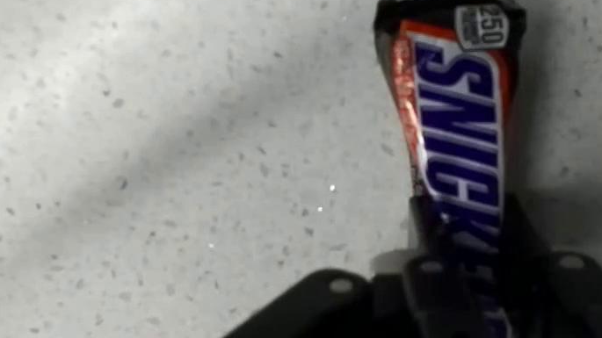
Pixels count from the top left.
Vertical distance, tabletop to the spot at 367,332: 64 mm
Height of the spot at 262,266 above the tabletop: 0 mm
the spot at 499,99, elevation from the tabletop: 24 mm
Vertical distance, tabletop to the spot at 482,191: 28 mm
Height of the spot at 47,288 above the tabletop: 0 mm
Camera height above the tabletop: 174 mm
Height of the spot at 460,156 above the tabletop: 27 mm
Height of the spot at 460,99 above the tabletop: 25 mm
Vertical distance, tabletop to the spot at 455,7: 21 mm
